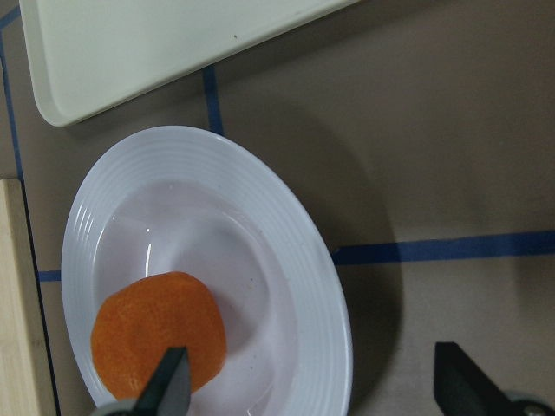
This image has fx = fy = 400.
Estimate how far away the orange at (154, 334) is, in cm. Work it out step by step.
Physical span ≈ 7.1 cm
Edge pixels: (91, 341), (223, 327)
Apparent span = √((223 - 91)² + (341 - 327)²) = 133 px
Depth = focal length · physical span / apparent span = 400 · 7.1 / 133 = 21.4 cm
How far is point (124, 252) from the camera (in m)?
0.277
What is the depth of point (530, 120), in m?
0.163
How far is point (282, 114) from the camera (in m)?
0.222
